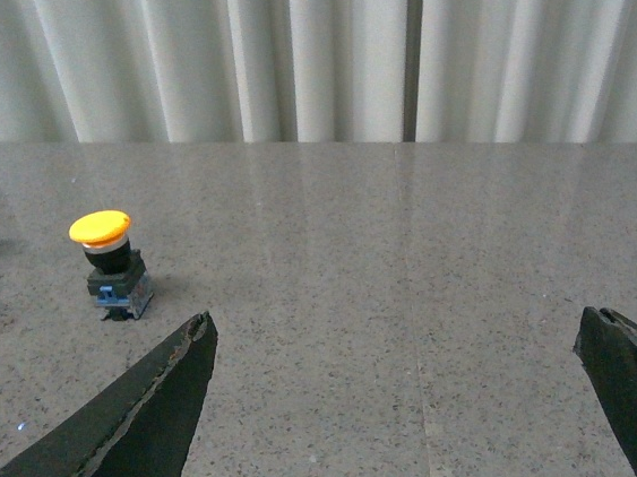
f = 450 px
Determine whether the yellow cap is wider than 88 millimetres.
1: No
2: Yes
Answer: 1: No
